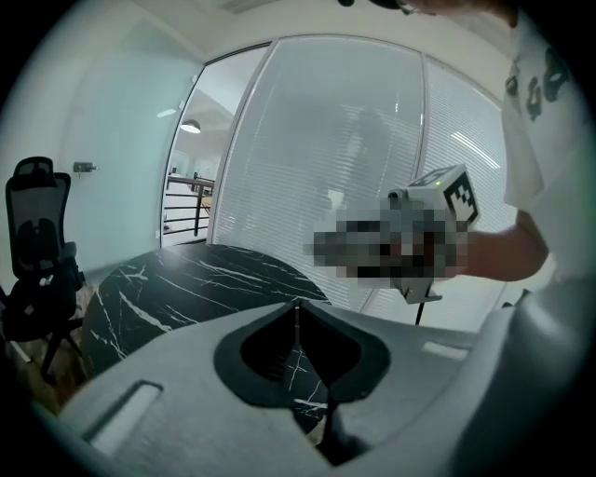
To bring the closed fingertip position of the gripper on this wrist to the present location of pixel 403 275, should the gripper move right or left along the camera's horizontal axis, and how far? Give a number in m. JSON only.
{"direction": "right", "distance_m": 0.109}

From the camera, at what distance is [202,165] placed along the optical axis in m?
2.381

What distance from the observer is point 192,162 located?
233.3cm

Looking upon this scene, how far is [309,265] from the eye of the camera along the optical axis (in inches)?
30.47

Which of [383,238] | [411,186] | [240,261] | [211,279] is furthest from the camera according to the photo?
[240,261]

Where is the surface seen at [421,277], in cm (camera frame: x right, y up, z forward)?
(12.7, -4.4, 11.4)

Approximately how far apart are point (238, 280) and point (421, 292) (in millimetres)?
535

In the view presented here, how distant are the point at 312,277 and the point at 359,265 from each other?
26.80 inches

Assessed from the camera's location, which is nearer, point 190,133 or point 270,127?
point 270,127

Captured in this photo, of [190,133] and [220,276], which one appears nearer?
[220,276]

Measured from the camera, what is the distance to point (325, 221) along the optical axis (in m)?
0.716

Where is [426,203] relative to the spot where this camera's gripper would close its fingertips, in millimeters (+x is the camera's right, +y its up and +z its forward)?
(126, 86, 4)

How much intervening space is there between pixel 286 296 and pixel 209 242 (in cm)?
78.2

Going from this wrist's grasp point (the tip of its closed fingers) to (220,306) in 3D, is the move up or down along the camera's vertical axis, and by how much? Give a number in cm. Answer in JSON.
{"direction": "down", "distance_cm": 15.7}

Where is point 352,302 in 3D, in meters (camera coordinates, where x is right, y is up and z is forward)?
(0.315, -0.388, 0.734)

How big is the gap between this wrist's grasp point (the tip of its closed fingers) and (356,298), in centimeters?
76.0

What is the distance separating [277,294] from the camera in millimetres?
494

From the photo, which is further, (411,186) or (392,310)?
(392,310)

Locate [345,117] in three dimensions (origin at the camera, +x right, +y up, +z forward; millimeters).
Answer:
(256, 624, 599)

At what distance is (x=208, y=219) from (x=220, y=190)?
163.1cm

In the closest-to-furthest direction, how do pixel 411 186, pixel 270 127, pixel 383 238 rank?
pixel 383 238, pixel 411 186, pixel 270 127

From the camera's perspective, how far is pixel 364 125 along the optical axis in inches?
22.88

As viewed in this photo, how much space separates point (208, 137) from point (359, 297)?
3385mm

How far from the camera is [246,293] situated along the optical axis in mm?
449

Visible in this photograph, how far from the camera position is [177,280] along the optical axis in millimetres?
373

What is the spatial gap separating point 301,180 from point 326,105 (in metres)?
0.464

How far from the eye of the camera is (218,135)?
2095 mm
